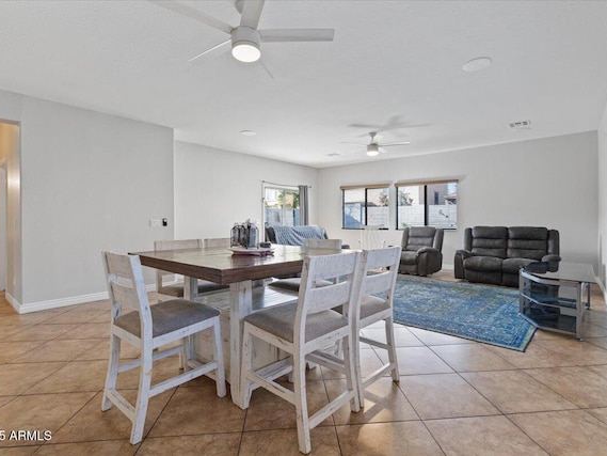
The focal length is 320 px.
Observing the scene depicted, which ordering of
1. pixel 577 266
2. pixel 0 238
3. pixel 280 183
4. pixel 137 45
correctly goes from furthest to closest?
pixel 280 183, pixel 0 238, pixel 577 266, pixel 137 45

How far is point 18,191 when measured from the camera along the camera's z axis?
3777mm

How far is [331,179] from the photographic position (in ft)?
27.8

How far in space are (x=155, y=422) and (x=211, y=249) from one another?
1.28m

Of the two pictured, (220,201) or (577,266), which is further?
(220,201)

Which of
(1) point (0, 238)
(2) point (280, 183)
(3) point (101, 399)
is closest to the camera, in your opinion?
(3) point (101, 399)

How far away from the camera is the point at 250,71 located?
305 centimetres

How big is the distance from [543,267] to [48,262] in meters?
5.75

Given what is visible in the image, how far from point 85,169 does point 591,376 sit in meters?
5.44

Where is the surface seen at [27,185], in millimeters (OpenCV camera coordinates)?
(-3132, -485, 3750)

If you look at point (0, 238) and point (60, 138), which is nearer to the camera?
point (60, 138)

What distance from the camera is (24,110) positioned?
3.73 m

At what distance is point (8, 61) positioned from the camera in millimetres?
2918

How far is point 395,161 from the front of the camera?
7.29 metres

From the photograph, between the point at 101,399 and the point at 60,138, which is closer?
the point at 101,399

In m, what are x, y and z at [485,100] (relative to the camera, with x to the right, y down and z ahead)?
(2.18, -1.52, 3.72)

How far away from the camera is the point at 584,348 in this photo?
8.25 feet

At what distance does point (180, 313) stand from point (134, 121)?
12.5ft

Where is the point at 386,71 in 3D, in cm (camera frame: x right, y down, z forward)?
(79, -148, 298)

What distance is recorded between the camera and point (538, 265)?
3.66 meters

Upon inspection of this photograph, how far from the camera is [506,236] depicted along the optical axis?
5.32 metres

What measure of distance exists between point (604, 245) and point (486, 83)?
2941 mm

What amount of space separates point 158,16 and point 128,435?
101 inches
